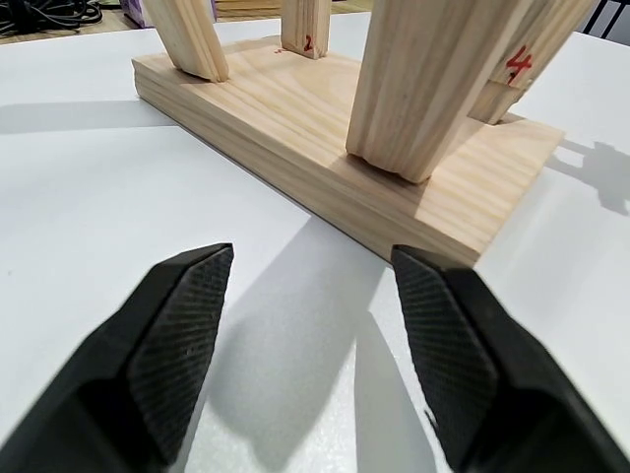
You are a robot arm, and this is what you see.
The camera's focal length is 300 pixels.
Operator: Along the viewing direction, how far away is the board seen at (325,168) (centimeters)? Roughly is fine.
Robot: 14 centimeters
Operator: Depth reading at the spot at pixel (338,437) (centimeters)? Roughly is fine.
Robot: 9 centimeters
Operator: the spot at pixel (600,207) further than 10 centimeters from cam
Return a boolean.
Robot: true
